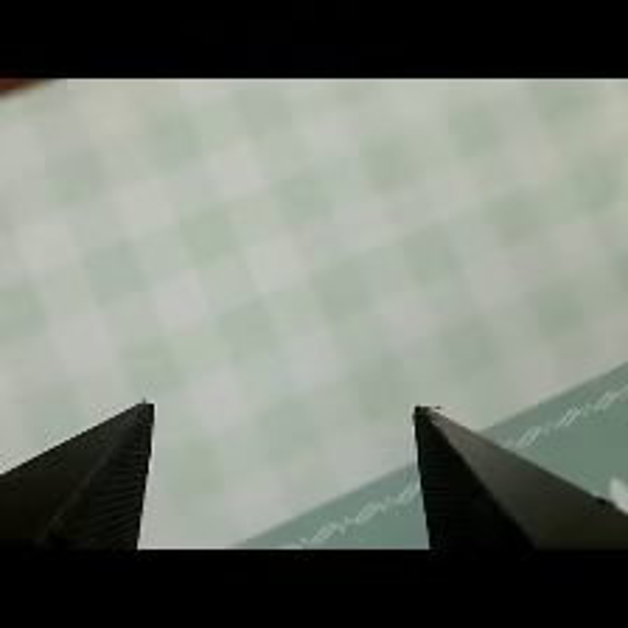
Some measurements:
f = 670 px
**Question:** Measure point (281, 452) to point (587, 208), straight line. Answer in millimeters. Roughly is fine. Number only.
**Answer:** 311

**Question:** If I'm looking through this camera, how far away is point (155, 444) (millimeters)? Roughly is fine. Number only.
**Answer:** 482

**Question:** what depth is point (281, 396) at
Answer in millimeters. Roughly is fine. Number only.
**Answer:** 496

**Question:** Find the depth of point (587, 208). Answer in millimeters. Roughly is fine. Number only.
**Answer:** 540

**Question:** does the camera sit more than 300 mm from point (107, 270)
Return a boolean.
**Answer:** true

